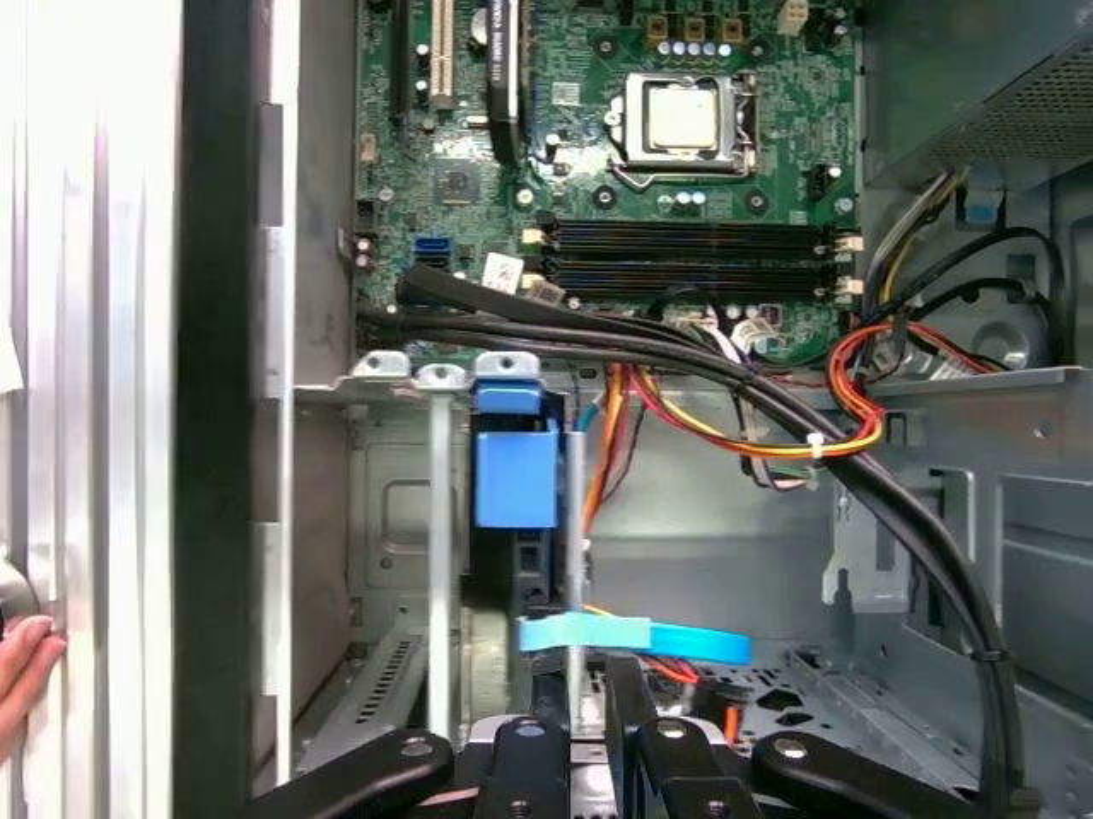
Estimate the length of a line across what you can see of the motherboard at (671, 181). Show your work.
Physical size ≈ 24.5 cm
Edge pixels: (356, 181), (854, 181)
Size in the image = 854 - 356 = 498 px
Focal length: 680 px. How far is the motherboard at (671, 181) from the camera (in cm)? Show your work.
Distance from the camera = focal length × physical size / size in the image = 680 × 24.5 / 498 = 33.5 cm
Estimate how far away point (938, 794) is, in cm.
9.5
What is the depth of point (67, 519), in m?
0.334
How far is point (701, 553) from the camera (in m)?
0.344
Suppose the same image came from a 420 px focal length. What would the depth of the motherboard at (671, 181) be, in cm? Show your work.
Distance from the camera = focal length × physical size / size in the image = 420 × 24.5 / 498 = 20.7 cm
